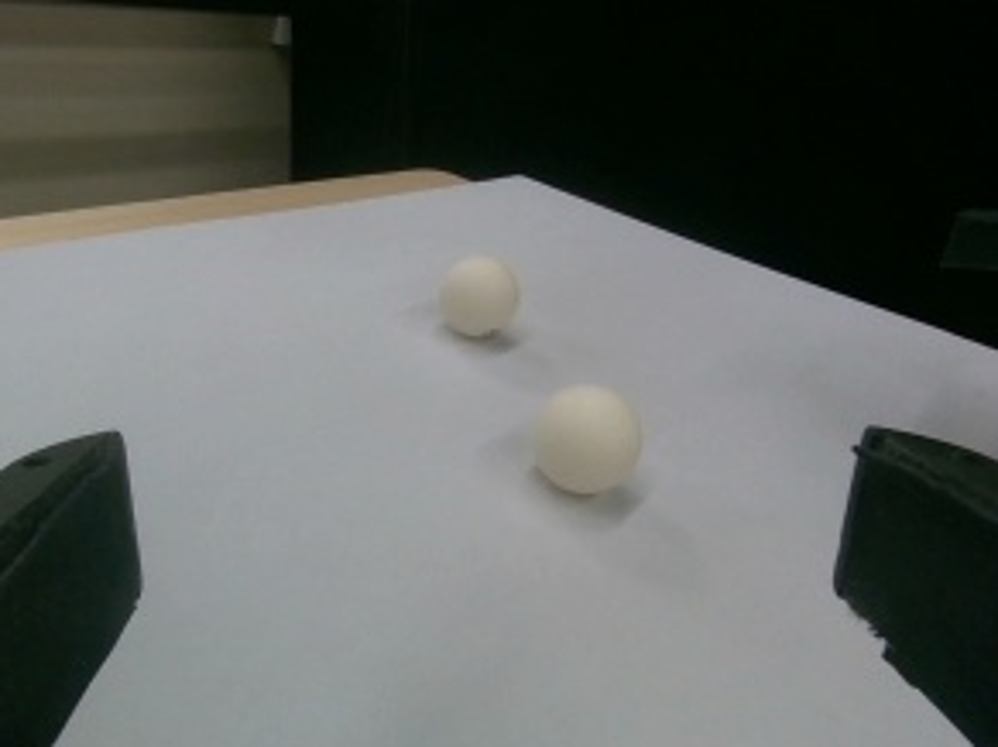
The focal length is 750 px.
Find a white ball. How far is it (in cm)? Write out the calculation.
Position in the image: (591, 436)
Edges: (588, 385), (588, 491)
Apparent size = 491 - 385 = 106 px
Real size ~ 3.8 cm
Depth = focal length * real size / apparent size = 750 * 3.8 / 106 = 26.9 cm
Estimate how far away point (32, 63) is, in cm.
135.3
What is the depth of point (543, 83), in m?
1.12
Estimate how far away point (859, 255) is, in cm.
83.3
